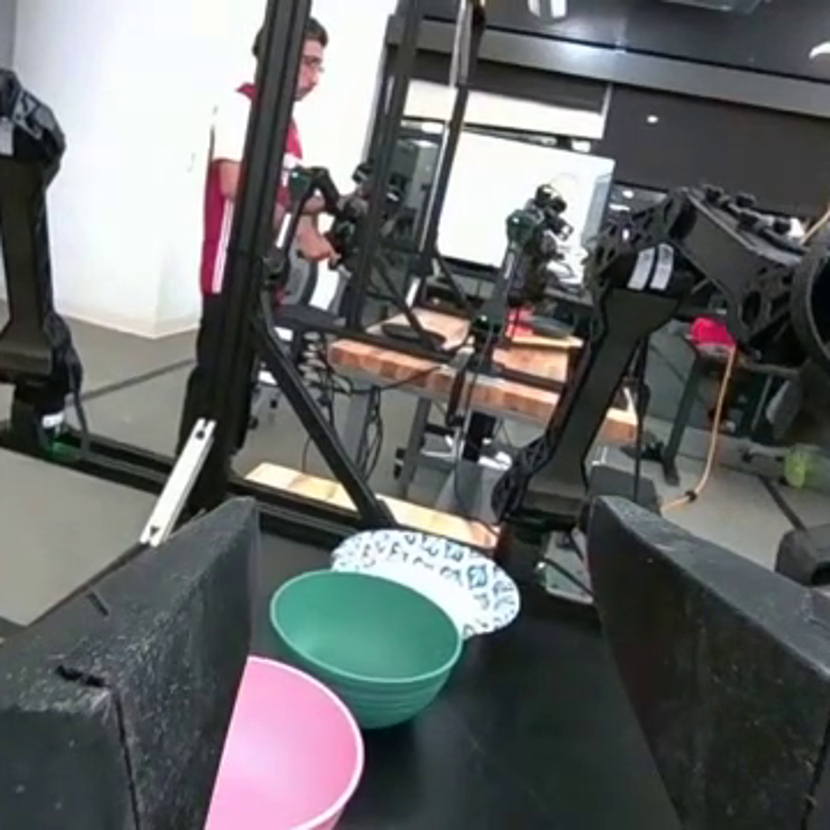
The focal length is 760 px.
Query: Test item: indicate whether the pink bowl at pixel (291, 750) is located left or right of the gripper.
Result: left
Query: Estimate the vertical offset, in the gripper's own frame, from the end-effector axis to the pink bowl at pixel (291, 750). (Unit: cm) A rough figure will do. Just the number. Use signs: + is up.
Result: -32
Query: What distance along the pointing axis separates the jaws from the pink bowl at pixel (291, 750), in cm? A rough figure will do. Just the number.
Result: 29
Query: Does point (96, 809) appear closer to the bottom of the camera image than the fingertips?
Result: yes
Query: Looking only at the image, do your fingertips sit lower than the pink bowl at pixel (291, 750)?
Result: no
